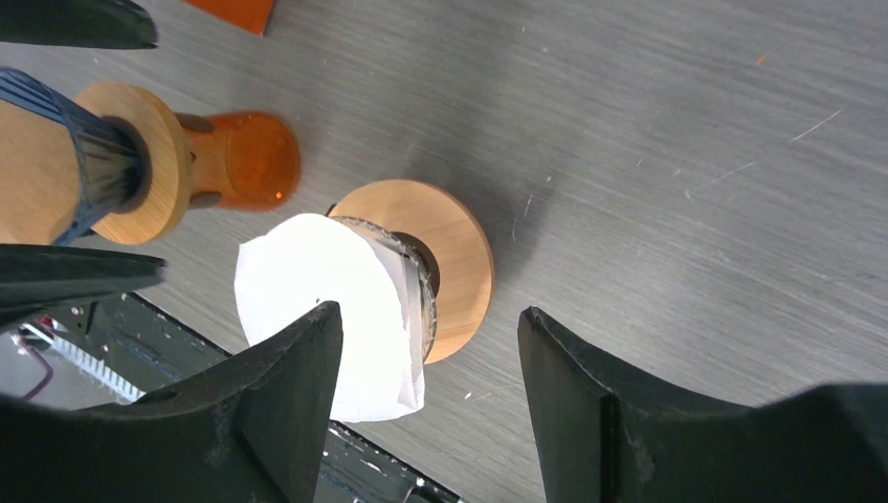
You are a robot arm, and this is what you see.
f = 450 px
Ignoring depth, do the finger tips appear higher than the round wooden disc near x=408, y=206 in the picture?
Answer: No
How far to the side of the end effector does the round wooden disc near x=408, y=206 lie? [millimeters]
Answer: Left by 15 millimeters
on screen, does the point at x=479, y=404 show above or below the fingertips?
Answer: Below
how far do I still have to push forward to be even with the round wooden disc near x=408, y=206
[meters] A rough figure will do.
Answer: 0.12 meters
